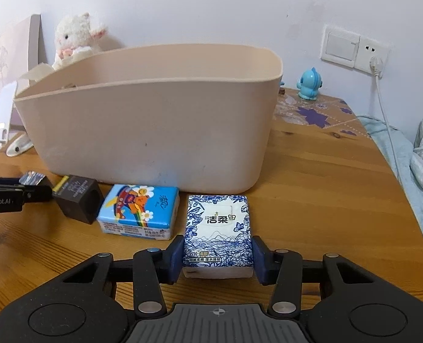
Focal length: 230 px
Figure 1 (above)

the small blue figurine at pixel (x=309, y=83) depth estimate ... 16 inches
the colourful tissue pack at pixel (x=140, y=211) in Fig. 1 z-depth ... 7 inches
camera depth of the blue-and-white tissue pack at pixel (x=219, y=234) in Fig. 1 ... 5 inches
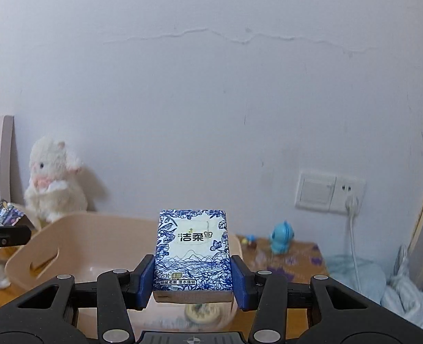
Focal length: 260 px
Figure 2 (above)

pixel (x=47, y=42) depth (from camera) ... 20 inches
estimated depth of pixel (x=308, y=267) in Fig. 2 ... 19 inches
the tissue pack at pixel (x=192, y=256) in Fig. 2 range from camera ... 5 inches
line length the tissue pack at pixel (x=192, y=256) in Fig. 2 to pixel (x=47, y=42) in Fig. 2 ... 27 inches
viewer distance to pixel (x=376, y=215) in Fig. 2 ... 22 inches
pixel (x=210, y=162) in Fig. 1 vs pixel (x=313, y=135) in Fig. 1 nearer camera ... pixel (x=210, y=162) in Fig. 1
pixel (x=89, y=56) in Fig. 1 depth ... 12 inches
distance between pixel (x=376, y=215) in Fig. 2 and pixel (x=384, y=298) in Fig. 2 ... 8 inches
